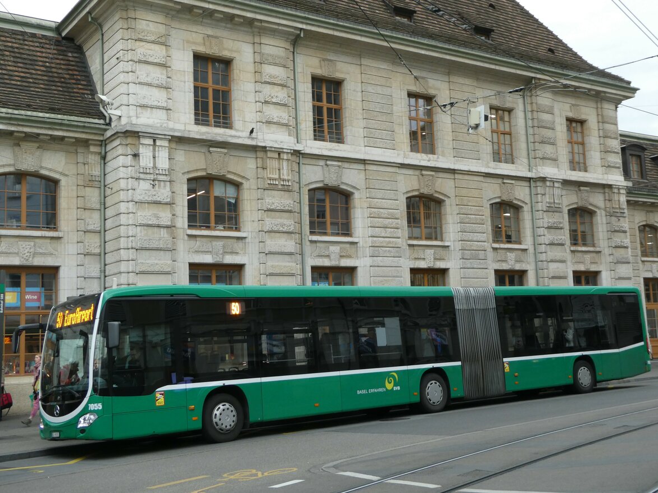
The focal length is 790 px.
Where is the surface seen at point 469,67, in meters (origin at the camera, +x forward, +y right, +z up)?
(28.10, 4.98, 6.34)

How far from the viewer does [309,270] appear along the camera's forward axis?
2383 cm

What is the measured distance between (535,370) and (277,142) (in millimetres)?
9698

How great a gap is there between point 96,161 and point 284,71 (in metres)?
6.21

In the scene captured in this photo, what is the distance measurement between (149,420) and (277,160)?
1096cm

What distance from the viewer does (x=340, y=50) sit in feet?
83.2

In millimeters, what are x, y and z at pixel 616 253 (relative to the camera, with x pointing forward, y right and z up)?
(31739, 11505, -281)

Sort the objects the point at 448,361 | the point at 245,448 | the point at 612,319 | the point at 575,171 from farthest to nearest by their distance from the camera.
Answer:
the point at 575,171 > the point at 612,319 > the point at 448,361 > the point at 245,448

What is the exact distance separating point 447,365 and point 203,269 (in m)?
7.48

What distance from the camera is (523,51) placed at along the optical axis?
98.2 feet

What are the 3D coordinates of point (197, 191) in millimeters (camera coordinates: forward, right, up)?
(22447, -3722, 1567)

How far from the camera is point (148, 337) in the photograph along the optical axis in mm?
14416

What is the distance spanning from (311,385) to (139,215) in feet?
24.3

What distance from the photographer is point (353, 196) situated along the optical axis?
82.5ft

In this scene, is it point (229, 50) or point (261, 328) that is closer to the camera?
point (261, 328)

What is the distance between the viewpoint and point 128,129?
20.9 m

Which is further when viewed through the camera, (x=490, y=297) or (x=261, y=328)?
(x=490, y=297)

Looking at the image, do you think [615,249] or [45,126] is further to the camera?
[615,249]

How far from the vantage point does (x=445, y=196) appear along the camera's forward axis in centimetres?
2718

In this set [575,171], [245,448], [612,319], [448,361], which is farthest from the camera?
[575,171]

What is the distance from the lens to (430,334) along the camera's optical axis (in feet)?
62.4

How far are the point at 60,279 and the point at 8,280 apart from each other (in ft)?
4.23

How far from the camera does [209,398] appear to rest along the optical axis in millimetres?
15090
